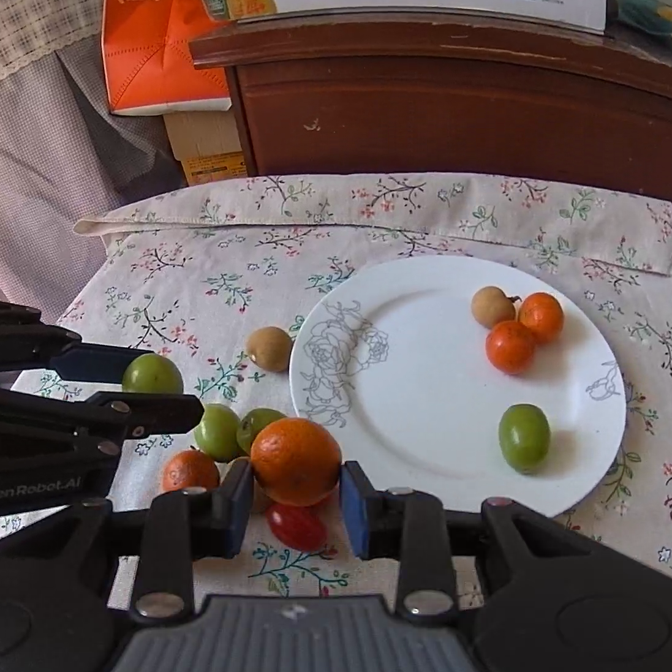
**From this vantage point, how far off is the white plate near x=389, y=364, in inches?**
~10.7 in

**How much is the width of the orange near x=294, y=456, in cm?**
~2.7 cm

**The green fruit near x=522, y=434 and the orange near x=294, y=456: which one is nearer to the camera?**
the orange

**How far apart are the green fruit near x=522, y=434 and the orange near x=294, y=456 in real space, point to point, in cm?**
~13.0 cm

